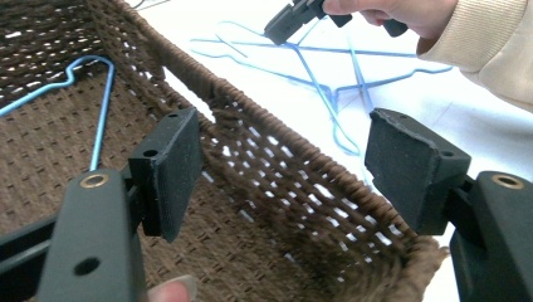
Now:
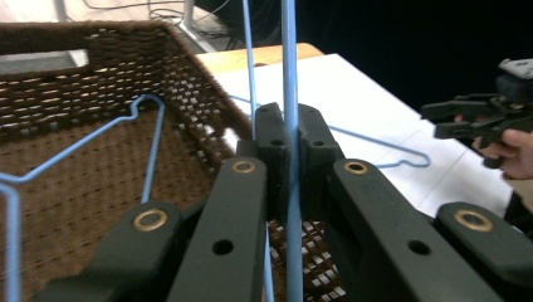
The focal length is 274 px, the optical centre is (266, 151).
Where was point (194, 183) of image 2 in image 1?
hidden
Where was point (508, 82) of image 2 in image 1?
out of view
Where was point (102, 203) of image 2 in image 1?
[46, 183]
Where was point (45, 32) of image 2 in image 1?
out of view
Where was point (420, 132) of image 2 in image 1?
hidden
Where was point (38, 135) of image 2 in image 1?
out of view
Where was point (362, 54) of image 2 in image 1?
out of view
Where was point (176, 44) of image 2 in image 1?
out of view
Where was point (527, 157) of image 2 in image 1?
out of view
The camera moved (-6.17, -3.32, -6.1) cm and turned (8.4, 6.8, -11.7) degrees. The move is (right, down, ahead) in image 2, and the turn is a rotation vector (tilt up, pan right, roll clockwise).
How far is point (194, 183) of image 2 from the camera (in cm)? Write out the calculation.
Match in image 1: hidden, so can't triangulate
Estimated depth ≈ 31.8 cm
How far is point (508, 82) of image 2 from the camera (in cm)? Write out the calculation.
Match in image 1: out of view, so can't triangulate
Estimated depth ≈ 37.1 cm
